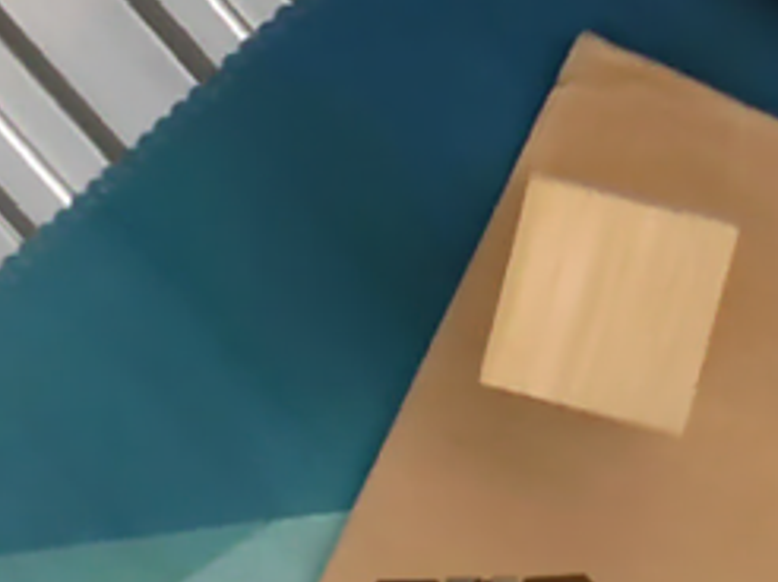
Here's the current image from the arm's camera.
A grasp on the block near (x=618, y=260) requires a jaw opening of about 6cm.
